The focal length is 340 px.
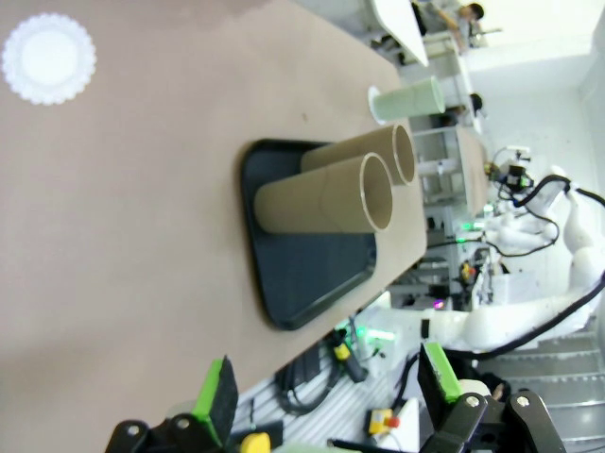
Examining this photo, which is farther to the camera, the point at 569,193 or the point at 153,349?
the point at 569,193

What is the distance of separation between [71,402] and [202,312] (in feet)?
0.572

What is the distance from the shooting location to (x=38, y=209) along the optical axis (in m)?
0.225

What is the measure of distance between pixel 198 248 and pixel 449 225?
2.185m

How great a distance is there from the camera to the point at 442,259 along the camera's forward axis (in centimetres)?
218.8

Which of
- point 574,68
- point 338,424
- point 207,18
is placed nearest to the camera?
point 207,18

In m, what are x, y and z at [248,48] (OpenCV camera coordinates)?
(-0.080, -0.262, 0.444)

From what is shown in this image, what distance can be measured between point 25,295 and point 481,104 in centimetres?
337.0

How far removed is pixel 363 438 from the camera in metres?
0.919

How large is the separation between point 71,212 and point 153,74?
0.174 metres

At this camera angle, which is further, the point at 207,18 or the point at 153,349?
the point at 207,18

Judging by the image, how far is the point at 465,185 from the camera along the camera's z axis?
1980mm

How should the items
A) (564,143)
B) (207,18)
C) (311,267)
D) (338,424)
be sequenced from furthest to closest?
(564,143) → (338,424) → (311,267) → (207,18)

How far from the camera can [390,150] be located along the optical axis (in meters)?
0.421

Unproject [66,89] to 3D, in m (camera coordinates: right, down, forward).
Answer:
(-0.217, -0.130, 0.243)

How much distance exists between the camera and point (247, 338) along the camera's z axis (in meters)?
0.406

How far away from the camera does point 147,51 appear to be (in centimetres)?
31.5

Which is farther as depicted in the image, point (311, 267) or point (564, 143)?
point (564, 143)

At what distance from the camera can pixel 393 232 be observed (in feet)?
2.647

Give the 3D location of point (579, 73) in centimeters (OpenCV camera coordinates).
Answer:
(350.2, -200.9, 300.8)

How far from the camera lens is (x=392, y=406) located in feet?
3.445

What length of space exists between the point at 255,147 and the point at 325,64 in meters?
0.304

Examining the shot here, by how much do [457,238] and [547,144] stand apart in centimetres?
331.1
